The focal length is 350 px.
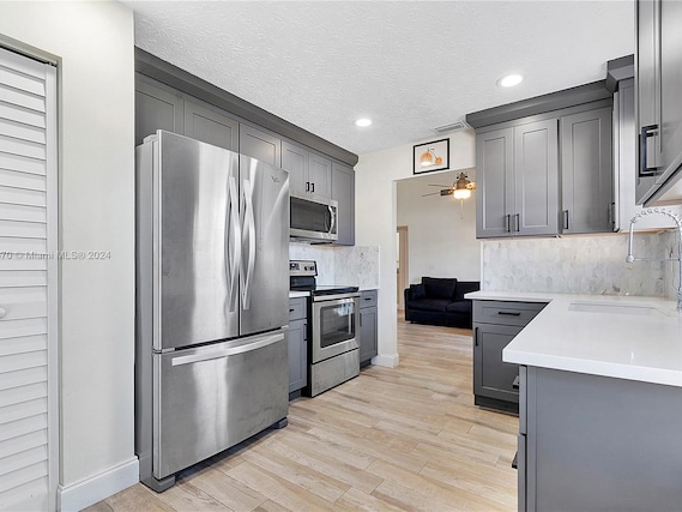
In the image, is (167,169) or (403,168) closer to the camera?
(167,169)

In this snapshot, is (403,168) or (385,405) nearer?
(385,405)

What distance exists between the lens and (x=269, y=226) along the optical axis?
2.39 metres

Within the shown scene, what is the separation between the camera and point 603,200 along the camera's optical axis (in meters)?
2.65

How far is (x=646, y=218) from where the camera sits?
7.46ft

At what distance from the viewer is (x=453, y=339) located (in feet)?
17.9

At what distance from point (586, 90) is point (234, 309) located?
9.46 ft

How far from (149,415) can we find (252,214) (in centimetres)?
124

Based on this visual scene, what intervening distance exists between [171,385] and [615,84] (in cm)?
331

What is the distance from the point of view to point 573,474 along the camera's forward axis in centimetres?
93

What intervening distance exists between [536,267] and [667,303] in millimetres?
1094

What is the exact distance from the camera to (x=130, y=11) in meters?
1.81

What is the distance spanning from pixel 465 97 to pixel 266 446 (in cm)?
287

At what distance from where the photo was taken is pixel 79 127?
1665 millimetres

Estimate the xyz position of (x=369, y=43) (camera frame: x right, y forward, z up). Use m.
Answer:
(0.17, 2.07, 1.24)

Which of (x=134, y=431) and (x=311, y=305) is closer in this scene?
(x=134, y=431)

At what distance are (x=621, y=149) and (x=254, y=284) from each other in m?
2.63

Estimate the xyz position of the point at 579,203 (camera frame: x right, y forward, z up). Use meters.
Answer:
(1.85, 2.75, 0.41)

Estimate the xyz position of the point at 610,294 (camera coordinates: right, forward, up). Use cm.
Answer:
(220, 289, -31)

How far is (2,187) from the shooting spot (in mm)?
1497

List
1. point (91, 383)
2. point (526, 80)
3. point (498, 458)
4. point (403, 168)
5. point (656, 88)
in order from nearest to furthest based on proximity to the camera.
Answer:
point (656, 88), point (91, 383), point (498, 458), point (526, 80), point (403, 168)

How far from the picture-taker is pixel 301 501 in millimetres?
1716

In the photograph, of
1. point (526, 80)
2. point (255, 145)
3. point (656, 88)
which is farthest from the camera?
point (255, 145)
